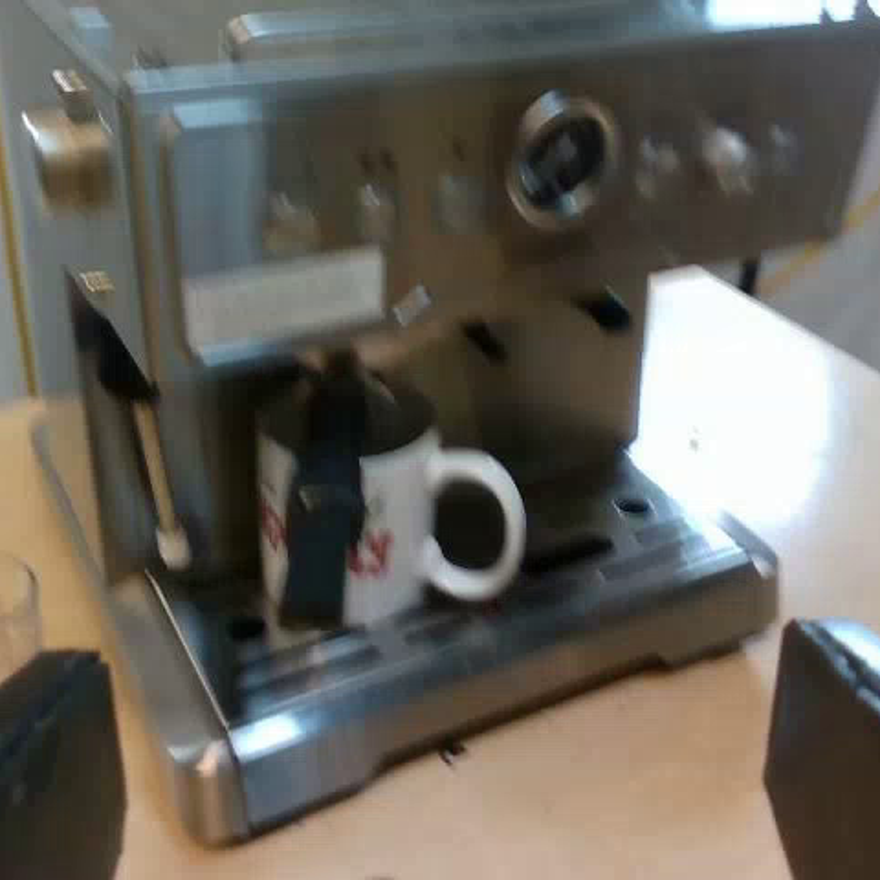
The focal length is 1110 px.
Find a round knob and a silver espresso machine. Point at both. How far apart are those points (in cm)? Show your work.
Round knob: pixel (726, 151), depth ≈ 42.3 cm
Silver espresso machine: pixel (437, 187), depth ≈ 37.3 cm
Offset in the image plane ≈ 11.4 cm
Depth offset = 42.3 - 37.3 = 5.0 cm
Total distance = √(offset in the image plane² + depth offset²) = √(11.4² + 5.0²) = 12.4 cm
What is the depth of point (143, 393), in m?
0.468
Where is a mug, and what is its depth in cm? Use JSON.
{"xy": [396, 558], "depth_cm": 49.3}
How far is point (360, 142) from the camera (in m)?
0.350
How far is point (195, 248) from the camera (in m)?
0.342
